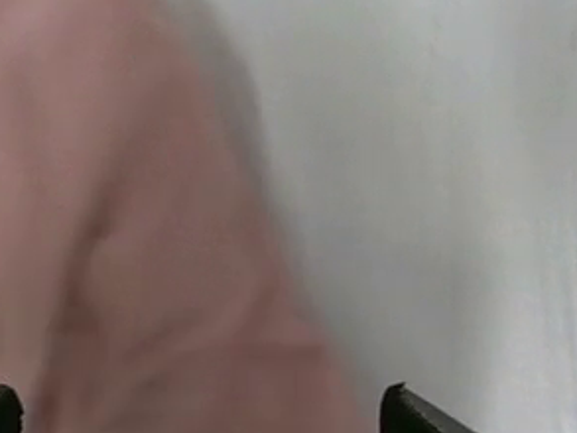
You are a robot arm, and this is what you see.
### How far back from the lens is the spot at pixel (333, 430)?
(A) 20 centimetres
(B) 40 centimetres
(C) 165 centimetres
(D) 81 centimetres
A

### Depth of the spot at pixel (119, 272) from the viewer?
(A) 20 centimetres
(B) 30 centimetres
A

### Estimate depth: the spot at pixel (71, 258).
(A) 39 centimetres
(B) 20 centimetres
B

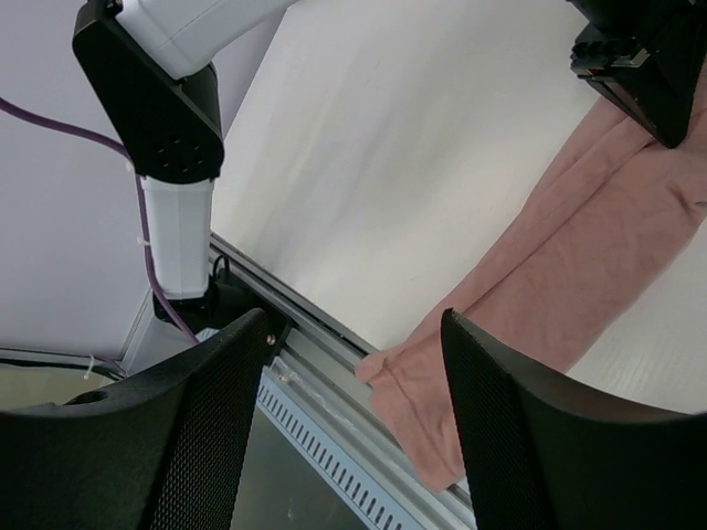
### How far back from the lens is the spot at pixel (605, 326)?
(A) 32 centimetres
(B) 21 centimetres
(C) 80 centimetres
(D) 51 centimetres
A

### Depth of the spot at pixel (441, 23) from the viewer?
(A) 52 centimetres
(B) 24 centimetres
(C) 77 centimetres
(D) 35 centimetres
A

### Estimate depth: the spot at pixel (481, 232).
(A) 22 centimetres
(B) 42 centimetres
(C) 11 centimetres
B

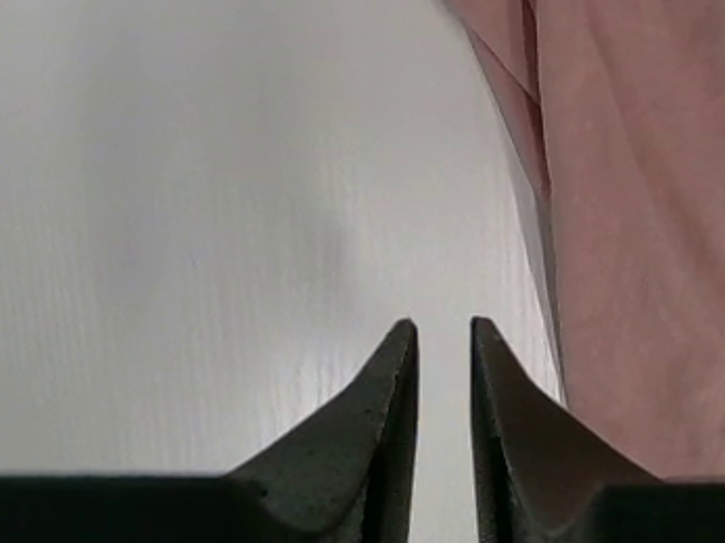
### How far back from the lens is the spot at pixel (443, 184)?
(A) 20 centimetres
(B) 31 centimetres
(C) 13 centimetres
B

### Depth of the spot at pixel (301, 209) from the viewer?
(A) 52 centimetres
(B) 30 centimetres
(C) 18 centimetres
B

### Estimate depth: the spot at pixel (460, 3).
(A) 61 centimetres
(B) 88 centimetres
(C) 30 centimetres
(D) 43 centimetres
C

